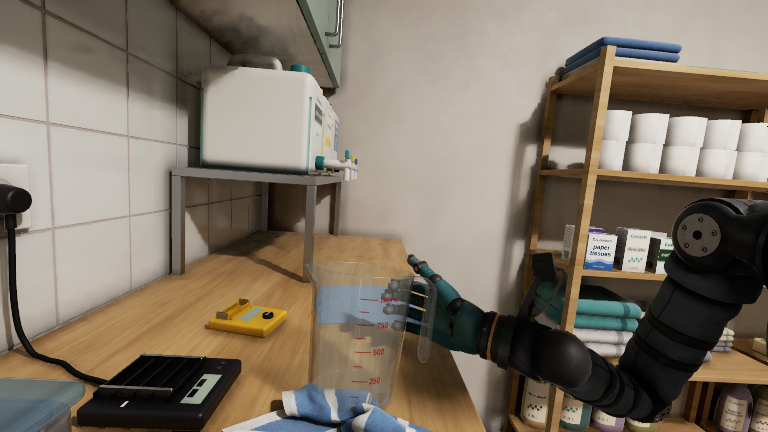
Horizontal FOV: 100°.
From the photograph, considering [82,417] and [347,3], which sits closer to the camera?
[82,417]

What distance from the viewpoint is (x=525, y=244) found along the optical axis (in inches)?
56.32

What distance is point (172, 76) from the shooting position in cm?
72.0

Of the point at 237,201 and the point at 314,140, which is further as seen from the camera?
the point at 237,201

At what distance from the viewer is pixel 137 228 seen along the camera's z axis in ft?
2.110

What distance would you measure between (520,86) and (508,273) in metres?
0.803

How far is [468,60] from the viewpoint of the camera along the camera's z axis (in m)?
1.327

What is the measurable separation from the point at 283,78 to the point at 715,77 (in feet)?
4.407

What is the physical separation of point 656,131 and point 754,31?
0.871 metres

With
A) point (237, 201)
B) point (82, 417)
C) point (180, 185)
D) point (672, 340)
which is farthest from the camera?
point (237, 201)

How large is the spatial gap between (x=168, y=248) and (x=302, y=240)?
1.694ft

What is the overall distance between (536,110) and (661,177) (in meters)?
0.513

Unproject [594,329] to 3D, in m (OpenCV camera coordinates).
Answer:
(0.800, 0.431, 1.228)

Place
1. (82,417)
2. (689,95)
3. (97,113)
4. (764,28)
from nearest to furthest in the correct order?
1. (82,417)
2. (97,113)
3. (689,95)
4. (764,28)

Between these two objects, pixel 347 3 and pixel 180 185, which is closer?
pixel 180 185

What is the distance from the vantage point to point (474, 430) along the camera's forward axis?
1.134 ft

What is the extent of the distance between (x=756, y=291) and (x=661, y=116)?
0.914 meters

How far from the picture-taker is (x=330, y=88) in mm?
1322

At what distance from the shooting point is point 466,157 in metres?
1.375

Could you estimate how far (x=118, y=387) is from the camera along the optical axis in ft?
1.071

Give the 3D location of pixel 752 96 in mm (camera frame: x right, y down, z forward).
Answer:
(1369, -444, 1201)

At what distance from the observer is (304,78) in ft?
2.416

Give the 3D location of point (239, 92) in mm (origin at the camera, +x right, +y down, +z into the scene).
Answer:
(-328, -280, 733)
